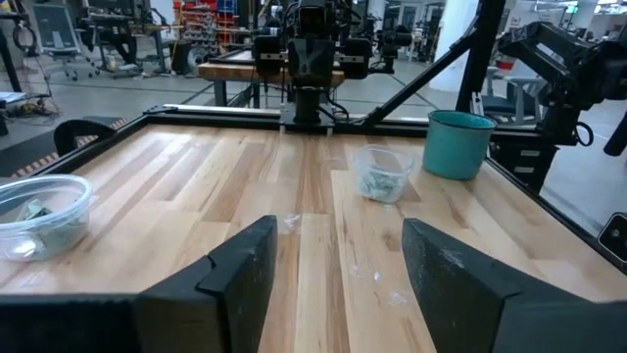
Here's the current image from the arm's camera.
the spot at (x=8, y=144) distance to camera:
8.3 ft
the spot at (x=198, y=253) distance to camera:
1.1 ft
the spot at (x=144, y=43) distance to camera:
14.8 ft
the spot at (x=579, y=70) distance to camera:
1.9 ft
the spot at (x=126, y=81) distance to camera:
14.1 ft
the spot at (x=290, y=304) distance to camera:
0.9 ft
